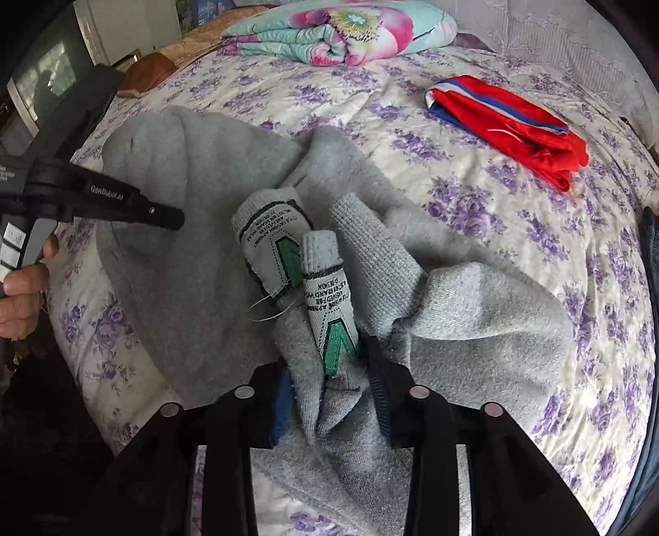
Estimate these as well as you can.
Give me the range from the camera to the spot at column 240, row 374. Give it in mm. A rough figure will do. 127
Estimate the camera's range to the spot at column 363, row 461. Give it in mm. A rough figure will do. 102
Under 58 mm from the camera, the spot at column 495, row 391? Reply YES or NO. NO
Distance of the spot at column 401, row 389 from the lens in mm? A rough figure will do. 81
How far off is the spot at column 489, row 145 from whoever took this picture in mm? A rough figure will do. 228
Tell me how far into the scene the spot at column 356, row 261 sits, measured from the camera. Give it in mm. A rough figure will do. 114
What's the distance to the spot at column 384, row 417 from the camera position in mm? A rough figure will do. 74
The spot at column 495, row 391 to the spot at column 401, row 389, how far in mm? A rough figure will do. 70
